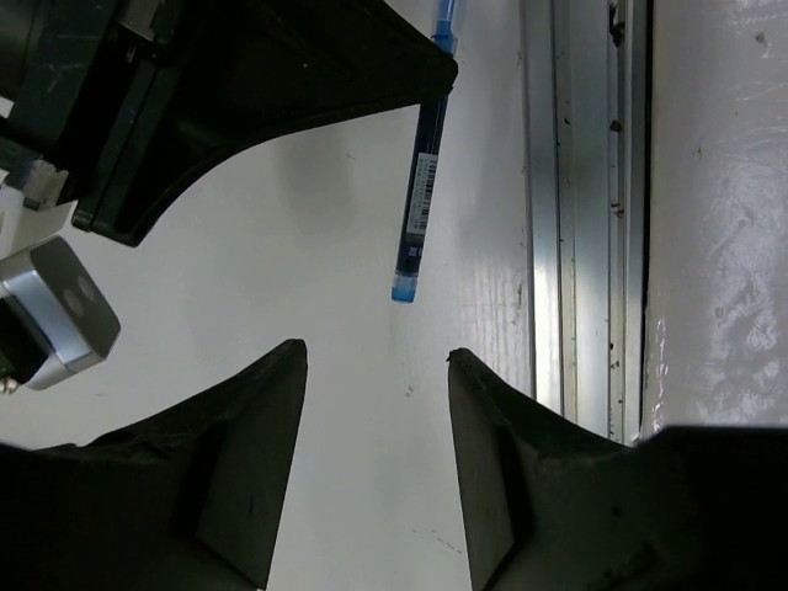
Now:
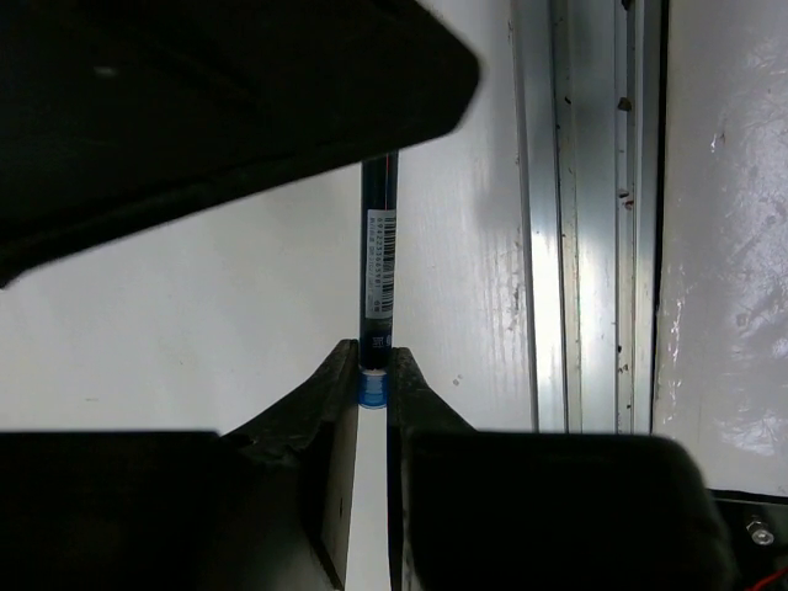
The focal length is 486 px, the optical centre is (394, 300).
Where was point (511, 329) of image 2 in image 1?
[514, 323]
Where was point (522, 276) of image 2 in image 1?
[525, 274]
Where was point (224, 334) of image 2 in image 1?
[242, 328]
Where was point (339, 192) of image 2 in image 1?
[361, 195]
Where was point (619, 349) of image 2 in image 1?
[611, 346]
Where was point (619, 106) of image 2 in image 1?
[611, 128]
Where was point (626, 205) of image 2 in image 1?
[617, 213]
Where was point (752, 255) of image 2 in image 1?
[727, 254]
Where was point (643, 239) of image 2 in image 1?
[632, 244]
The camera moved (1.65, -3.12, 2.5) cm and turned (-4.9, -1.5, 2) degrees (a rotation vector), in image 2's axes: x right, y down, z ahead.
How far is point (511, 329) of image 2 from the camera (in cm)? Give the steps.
Same point in image 1: (514, 323)
Lens distortion: small
Without the rotation = (514, 323) rotated by (4.9, 1.5, -2) degrees = (528, 277)
Disparity in y = 277 − 329 = -52 px
Pixels from centre = 277 − 300 = -23 px
Depth = (focal length × move down − pixels from centre × move ahead) / disparity = (486 × (-3.12) − (-23) × 2.5) / (-52) = (-1516.32 − (-57.5)) / (-52) = -1458.82 / (-52) = 28.1 cm
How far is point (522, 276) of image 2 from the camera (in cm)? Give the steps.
Same point in image 1: (525, 274)
Lens distortion: small
Without the rotation = (525, 274) rotated by (4.9, 1.5, -2) degrees = (538, 227)
Disparity in y = 227 − 276 = -49 px
Pixels from centre = 227 − 300 = -73 px
Depth = (focal length × move down − pixels from centre × move ahead) / disparity = (486 × (-3.12) − (-73) × 2.5) / (-49) = (-1516.32 − (-182.5)) / (-49) = -1333.82 / (-49) = 27.2 cm
